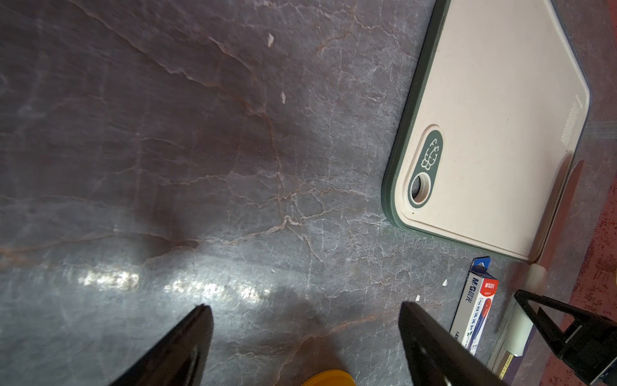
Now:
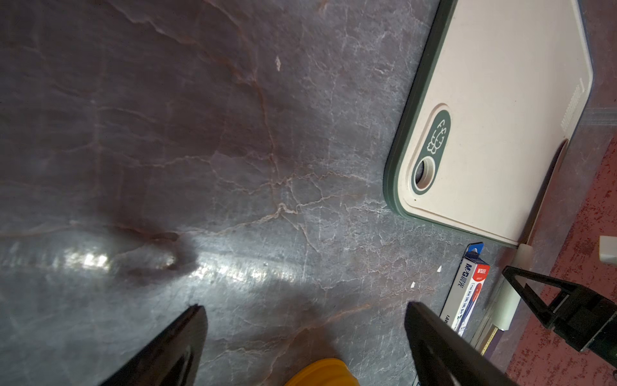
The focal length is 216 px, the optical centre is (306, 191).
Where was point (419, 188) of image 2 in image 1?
[416, 202]
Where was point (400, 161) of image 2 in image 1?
[395, 177]
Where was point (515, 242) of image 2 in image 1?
[525, 257]
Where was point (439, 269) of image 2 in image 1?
[444, 283]
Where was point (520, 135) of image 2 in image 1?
[517, 150]
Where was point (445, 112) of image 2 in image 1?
[437, 132]
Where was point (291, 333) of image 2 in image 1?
[297, 341]
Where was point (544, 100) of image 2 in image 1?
[539, 117]
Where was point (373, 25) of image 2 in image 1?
[365, 61]
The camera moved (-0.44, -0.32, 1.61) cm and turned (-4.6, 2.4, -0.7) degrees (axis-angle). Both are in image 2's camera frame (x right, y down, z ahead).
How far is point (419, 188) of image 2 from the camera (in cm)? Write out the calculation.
Same point in image 1: (416, 202)
Lens distortion: small
Without the rotation = (416, 202) rotated by (4.6, -2.4, 0.7) degrees = (405, 186)
Shift in x = 405 - 419 = -14 px
Pixels from centre = 405 - 306 = 99 px
Depth = (focal length · move right - pixels from centre · move ahead) / shift = (216 · (-0.44) - 99 · 1.61) / (-14) = (-95.04 - 159.39) / (-14) = -254.43 / (-14) = 18.2 cm
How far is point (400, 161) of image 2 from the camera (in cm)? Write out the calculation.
Same point in image 1: (395, 177)
Lens distortion: small
Without the rotation = (395, 177) rotated by (4.6, -2.4, 0.7) degrees = (386, 161)
Shift in x = 386 - 400 = -14 px
Pixels from centre = 386 - 306 = 80 px
Depth = (focal length · move right - pixels from centre · move ahead) / shift = (216 · (-0.44) - 80 · 1.61) / (-14) = (-95.04 - 128.8) / (-14) = -223.84 / (-14) = 16.0 cm
